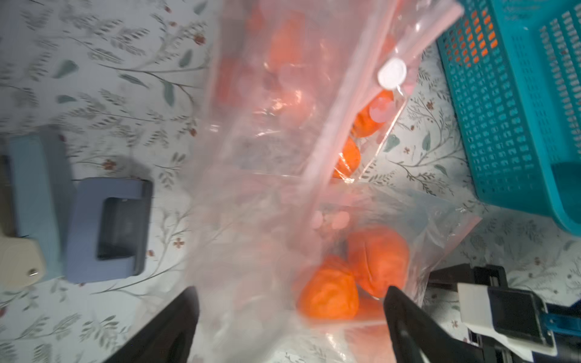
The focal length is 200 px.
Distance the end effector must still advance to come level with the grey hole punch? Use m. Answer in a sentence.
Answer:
The axial distance from the jaws to the grey hole punch is 0.124 m.
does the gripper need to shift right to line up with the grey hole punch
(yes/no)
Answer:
No.
